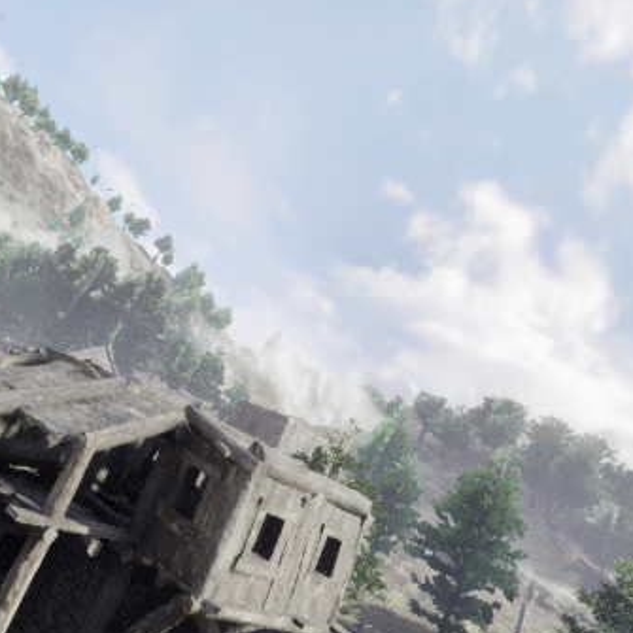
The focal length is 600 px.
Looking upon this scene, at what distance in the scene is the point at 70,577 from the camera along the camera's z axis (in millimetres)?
12521

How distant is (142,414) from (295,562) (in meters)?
4.60

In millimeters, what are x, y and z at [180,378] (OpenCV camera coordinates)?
(-18096, 8360, 76779)

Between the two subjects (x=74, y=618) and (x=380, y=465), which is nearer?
(x=74, y=618)

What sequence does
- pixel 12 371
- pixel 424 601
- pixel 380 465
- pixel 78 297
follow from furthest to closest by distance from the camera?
1. pixel 78 297
2. pixel 380 465
3. pixel 424 601
4. pixel 12 371

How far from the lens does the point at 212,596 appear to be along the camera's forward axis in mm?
11089

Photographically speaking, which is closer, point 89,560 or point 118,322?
point 89,560

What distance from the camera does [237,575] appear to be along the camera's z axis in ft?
37.9

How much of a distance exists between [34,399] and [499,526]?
24.1m

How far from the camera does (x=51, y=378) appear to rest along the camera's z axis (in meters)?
14.5

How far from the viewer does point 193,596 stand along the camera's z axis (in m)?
10.7

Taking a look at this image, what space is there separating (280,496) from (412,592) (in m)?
36.3

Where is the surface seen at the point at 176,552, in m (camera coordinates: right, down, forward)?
(-2.83, 4.75, 11.58)

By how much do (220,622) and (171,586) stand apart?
3804 mm

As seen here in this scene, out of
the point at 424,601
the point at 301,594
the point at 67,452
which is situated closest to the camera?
the point at 67,452

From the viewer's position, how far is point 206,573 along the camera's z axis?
10911 millimetres

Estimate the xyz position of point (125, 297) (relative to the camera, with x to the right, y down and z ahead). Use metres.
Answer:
(-21.77, -1.96, 65.74)

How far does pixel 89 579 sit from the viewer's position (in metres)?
12.2

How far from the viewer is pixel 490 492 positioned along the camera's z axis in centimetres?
3156

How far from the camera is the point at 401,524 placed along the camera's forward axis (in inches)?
1495

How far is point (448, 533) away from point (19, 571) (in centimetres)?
2425

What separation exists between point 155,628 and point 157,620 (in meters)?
0.14
